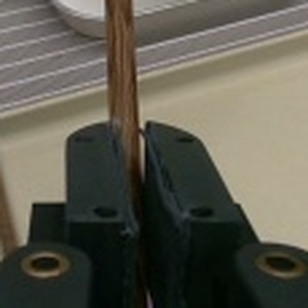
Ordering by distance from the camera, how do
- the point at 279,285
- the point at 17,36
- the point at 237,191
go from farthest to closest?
the point at 17,36
the point at 237,191
the point at 279,285

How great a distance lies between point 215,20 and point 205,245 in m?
0.249

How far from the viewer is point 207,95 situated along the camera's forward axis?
275 mm

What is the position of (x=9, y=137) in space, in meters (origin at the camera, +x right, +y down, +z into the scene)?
(-0.063, -0.007, 0.247)

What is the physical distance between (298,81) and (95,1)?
0.369ft

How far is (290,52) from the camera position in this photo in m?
0.291

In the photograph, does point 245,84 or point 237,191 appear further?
point 245,84

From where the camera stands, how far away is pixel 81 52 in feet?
0.950

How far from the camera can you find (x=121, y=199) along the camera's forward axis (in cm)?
8.1

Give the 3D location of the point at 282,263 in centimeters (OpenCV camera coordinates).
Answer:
(1.6, 1.4, 7.5)

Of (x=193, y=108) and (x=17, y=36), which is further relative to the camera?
(x=17, y=36)

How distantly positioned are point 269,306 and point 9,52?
245 millimetres

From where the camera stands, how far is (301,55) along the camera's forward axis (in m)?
0.294

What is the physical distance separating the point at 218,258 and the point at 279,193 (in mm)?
171

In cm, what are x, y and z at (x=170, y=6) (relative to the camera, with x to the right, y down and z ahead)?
(0.7, -7.4, 29.2)

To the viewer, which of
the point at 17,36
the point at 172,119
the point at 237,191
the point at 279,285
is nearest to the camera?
the point at 279,285

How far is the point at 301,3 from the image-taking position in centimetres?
32.7

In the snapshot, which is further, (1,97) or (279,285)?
(1,97)

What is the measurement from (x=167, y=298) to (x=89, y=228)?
0.016m

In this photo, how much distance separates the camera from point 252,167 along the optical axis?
0.828 ft

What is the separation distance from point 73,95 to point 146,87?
34 millimetres

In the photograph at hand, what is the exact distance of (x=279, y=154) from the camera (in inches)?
10.14

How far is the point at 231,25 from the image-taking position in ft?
1.022
